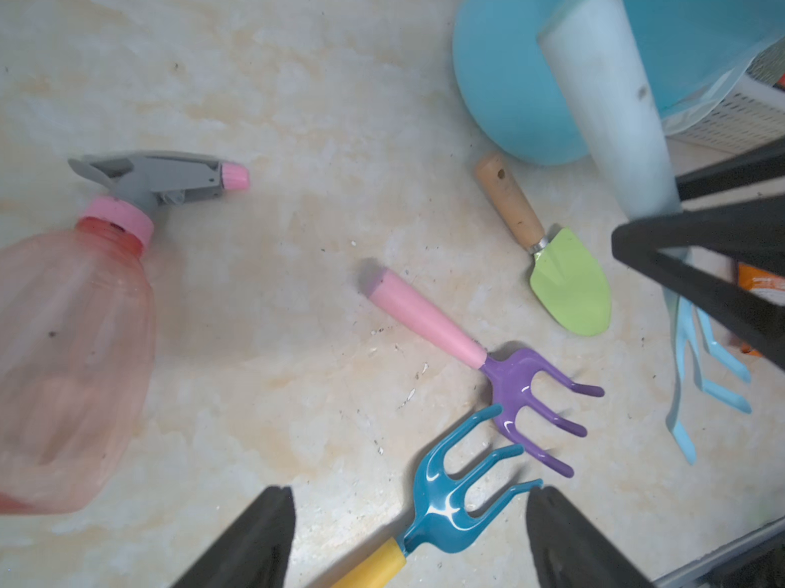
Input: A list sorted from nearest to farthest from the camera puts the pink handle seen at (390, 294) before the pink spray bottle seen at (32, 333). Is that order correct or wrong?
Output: wrong
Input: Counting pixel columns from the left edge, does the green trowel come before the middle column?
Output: no
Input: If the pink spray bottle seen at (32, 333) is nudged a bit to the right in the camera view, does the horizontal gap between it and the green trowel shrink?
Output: yes
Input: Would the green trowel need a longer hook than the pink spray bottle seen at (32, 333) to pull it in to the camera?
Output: yes
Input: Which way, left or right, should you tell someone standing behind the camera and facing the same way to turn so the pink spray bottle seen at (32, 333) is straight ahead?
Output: left
